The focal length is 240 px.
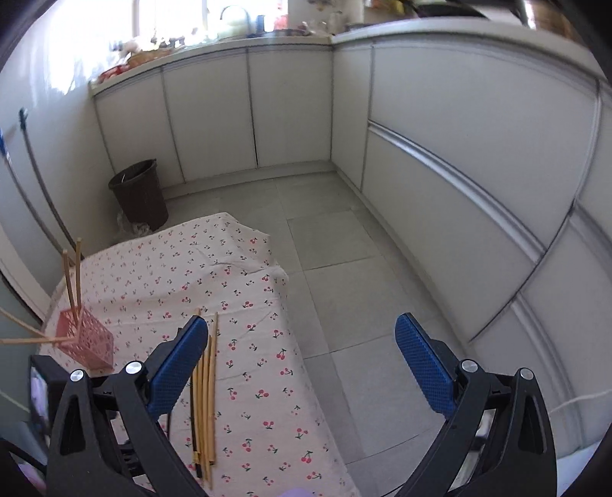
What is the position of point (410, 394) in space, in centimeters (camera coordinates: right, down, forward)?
(27.3, 35.7, 46.9)

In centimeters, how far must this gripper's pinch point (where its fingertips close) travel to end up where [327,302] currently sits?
58.0

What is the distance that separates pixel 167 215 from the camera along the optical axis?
1.039 metres

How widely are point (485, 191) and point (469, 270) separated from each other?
0.191 m

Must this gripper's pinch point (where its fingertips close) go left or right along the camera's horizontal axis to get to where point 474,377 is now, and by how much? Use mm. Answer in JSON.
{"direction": "right", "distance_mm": 58}

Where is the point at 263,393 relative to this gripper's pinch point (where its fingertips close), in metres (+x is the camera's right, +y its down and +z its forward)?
(-0.053, 0.152, 0.144)

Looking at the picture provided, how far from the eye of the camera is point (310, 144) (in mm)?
1156

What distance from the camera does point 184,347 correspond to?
0.084 metres

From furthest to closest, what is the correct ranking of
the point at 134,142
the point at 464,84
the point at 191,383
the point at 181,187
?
the point at 181,187, the point at 134,142, the point at 464,84, the point at 191,383

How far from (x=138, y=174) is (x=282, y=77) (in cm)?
84.3

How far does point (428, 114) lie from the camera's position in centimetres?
46.0

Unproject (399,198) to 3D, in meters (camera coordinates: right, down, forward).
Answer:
(0.319, -0.177, 0.707)

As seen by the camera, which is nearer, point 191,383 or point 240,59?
point 191,383

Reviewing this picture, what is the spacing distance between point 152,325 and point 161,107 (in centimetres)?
101.6

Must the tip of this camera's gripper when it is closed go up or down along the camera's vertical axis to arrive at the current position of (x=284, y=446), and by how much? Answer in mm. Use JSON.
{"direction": "down", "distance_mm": 202}

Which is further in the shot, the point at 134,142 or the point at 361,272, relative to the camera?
the point at 134,142

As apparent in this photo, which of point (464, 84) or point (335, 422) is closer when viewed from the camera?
point (464, 84)

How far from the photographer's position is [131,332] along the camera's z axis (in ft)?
1.078

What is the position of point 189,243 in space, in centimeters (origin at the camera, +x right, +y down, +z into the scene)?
(-25.0, -2.1, 48.6)

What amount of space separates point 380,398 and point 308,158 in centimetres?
115.6

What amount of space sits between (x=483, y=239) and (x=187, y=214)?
3.868ft

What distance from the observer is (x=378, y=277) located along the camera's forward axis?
75.4cm

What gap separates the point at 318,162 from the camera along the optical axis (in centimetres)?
124.9

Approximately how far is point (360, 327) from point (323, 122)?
993mm

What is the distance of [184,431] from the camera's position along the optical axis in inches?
8.72

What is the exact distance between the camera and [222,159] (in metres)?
1.097

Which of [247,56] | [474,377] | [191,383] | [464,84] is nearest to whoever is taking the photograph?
[474,377]
